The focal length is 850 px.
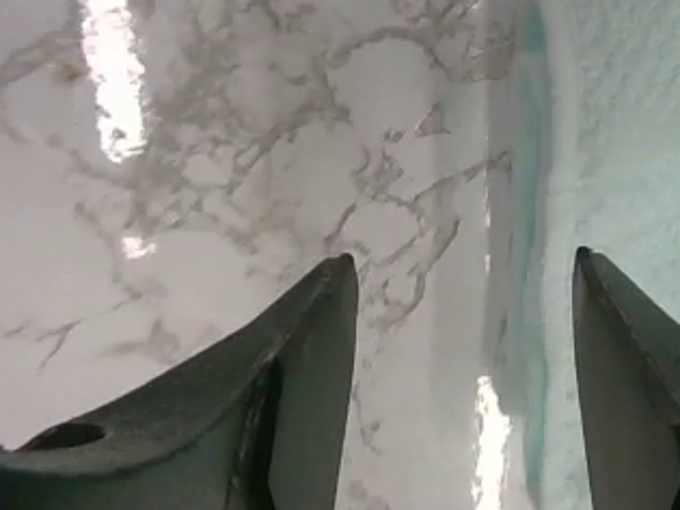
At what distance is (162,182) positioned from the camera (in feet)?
0.604

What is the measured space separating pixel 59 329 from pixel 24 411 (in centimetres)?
2.5

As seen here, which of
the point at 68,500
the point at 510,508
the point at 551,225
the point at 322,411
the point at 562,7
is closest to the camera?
the point at 68,500

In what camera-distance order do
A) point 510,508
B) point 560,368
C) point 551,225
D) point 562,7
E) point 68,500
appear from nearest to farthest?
point 68,500
point 562,7
point 551,225
point 560,368
point 510,508

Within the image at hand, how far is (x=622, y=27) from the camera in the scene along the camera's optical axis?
0.509 ft

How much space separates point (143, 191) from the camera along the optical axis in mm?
185

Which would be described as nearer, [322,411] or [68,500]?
[68,500]

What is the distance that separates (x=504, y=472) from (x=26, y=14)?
0.164 meters

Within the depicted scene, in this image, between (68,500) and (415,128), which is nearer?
(68,500)

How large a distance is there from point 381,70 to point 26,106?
70 mm

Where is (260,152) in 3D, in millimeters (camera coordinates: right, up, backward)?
(-16, 22, -182)

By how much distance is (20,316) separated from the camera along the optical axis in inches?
7.84

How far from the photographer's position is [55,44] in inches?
6.60

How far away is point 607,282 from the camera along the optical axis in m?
0.128

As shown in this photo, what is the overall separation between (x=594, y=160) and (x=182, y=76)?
0.085 metres

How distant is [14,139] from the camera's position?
0.582 ft

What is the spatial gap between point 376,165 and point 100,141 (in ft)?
0.185

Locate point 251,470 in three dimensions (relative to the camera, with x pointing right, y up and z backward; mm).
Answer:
(-8, -21, -88)

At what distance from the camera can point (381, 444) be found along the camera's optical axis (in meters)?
0.227

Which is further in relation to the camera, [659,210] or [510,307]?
[510,307]

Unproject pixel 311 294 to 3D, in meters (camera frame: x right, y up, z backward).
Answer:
(-0.004, -0.006, -0.126)

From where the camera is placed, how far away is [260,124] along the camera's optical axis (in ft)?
0.586

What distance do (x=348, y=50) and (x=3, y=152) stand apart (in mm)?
72
